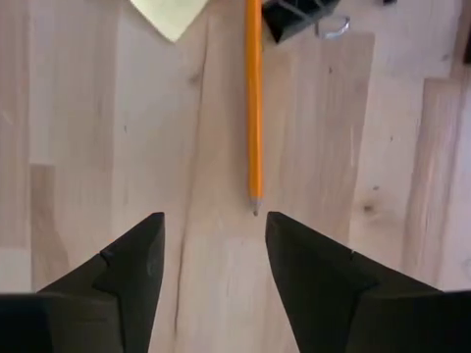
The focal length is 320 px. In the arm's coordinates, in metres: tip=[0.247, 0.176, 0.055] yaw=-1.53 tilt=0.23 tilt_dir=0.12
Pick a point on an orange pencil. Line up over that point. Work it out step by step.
Orange pencil: pixel (257, 147)
Where the gripper would land: (213, 193)
Gap right in the picture ≈ 0.022 m
Gap up in the picture ≈ 0.025 m
Picture right, in the arm's axes = (cos(yaw), sin(yaw)) = (cos(-1.53), sin(-1.53)) = (0.041, -0.999)
Picture up, in the arm's axes = (-sin(yaw), cos(yaw)) = (0.999, 0.041)
Move = gap right × picture right + gap up × picture up = 0.022 × (0.041, -0.999) + 0.025 × (0.999, 0.041) = (0.026, -0.021) m
New position = tip + move = (0.247, 0.176) + (0.026, -0.021) = (0.273, 0.155) m
Length of the move = √(0.026² + (-0.021)²) = 0.033 m
Lined up before the move (within 0.02 m)? 0.033 ≥ 0.02, so no
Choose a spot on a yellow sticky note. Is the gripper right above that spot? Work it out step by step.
Yellow sticky note: pixel (170, 24)
Where the gripper would land: (213, 193)
Gap right in the picture ≈ -0.023 m
Gap up in the picture ≈ 0.086 m
Picture right, in the arm's axes = (cos(yaw), sin(yaw)) = (cos(-1.53), sin(-1.53)) = (0.041, -0.999)
Picture up, in the arm's axes = (-sin(yaw), cos(yaw)) = (0.999, 0.041)
Move = gap right × picture right + gap up × picture up = -0.023 × (0.041, -0.999) + 0.086 × (0.999, 0.041) = (0.085, 0.027) m
New position = tip + move = (0.247, 0.176) + (0.085, 0.027) = (0.332, 0.203) m
Length of the move = √(0.085² + 0.027²) = 0.089 m
Lined up (within 0.02 m)? 0.089 ≥ 0.02, so no
